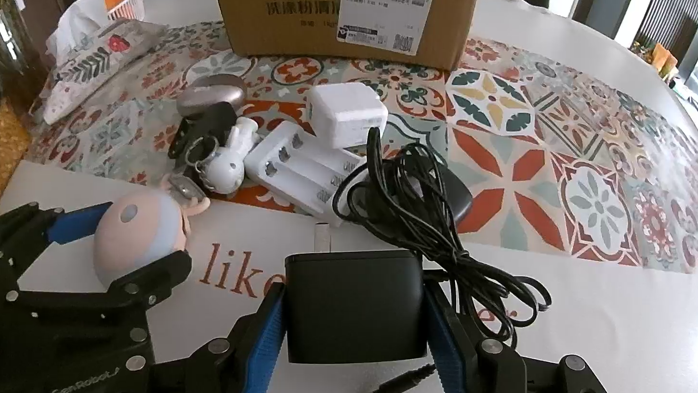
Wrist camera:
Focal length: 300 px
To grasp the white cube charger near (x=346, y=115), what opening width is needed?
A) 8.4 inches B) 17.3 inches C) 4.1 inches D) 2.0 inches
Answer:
D
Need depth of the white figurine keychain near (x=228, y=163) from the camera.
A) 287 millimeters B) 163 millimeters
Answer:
B
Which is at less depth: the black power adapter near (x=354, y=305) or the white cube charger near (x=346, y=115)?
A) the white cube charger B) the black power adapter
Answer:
B
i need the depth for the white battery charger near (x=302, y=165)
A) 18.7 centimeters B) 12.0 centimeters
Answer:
A
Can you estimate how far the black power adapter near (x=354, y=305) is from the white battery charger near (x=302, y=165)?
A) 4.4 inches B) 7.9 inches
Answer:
A
